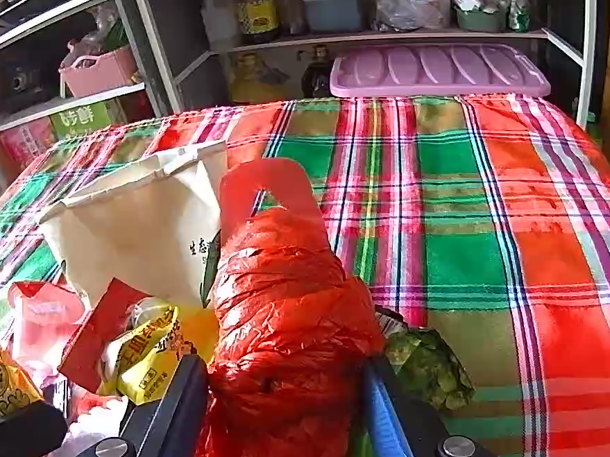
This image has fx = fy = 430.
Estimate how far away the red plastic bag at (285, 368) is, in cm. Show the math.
Physical size: about 4.0 cm
Edge pixels: (213, 360), (358, 377)
Apparent size = sqrt((358 - 213)^2 + (377 - 360)^2) = 146 px
Depth = focal length * physical size / apparent size = 430 * 4.0 / 146 = 11.8 cm
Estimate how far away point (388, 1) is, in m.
0.95
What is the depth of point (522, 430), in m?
0.14
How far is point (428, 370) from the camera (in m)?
0.13
